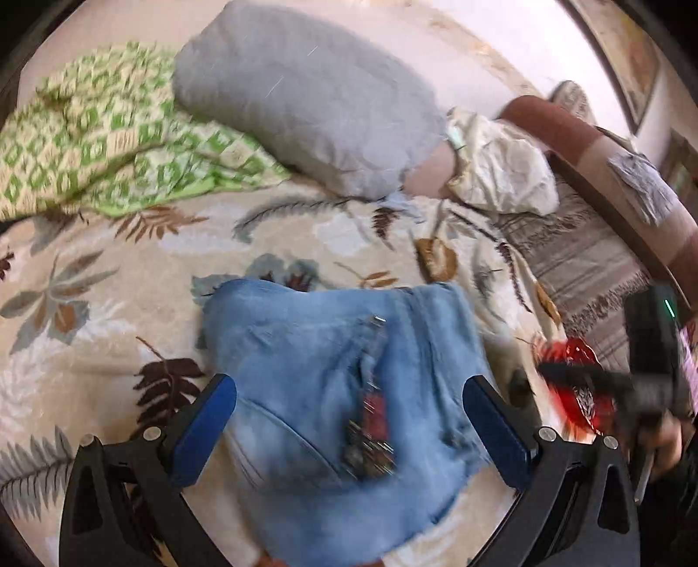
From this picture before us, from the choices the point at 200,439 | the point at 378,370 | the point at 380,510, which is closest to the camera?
the point at 200,439

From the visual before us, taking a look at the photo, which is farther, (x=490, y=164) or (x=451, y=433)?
(x=490, y=164)

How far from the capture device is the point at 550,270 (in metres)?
0.539

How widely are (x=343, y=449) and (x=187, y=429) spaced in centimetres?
10.0

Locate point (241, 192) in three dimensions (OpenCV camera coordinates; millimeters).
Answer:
(-168, -171, 382)

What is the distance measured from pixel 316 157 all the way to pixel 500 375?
422mm

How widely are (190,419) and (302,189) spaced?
44.2 cm

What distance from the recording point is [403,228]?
0.466m

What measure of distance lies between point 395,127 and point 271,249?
0.337 metres

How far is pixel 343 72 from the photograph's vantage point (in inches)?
14.45

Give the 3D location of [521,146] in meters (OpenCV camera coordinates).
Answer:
(0.507, -0.445, 0.559)

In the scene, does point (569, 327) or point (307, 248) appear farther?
point (569, 327)

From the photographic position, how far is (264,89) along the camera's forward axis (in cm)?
32.5

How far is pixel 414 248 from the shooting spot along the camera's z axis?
0.442 meters

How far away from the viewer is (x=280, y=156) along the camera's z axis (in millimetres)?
412

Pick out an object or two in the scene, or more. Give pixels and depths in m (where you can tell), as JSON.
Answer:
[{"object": "cream cloth", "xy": [502, 170], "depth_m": 0.618}, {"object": "green-patterned cloth", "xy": [96, 131]}, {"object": "leaf-patterned bedspread", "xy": [109, 305]}, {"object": "grey quilted pillow", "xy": [306, 109], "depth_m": 0.354}]

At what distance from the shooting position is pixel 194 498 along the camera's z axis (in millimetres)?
126

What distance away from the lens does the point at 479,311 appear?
1.102 feet
